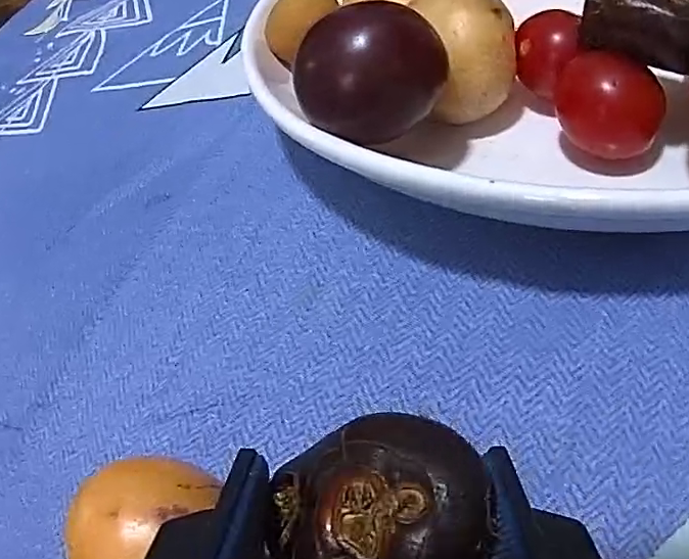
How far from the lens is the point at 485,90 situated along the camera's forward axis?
6.79 inches

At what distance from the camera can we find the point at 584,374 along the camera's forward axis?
0.136 m

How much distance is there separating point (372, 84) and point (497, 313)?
0.065 m

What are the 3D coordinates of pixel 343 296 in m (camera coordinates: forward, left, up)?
(0.172, 0.000, -0.005)

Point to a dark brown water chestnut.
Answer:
(379, 525)

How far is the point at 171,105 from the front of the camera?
278 mm

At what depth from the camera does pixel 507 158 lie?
17.8 cm

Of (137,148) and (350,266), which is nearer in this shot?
(350,266)

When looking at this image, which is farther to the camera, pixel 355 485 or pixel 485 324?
pixel 485 324

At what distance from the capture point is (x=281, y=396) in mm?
157

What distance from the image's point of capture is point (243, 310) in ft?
0.590

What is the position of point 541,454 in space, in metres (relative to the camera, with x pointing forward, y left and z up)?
(0.128, -0.042, -0.038)

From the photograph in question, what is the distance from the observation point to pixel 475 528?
0.093 m

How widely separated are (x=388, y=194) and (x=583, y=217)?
77 mm

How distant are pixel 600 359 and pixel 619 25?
0.086 m

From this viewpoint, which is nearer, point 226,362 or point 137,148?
point 226,362

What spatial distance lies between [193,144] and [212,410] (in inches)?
5.00

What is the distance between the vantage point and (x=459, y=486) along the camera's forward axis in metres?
0.096
